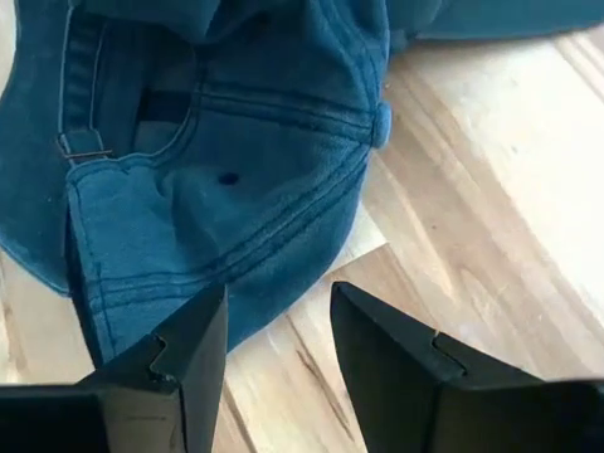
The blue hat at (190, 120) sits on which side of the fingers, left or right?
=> left
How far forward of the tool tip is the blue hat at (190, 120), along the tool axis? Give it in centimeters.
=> 7.9 centimeters
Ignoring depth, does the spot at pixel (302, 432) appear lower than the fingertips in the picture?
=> yes
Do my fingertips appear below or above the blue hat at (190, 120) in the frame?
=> below
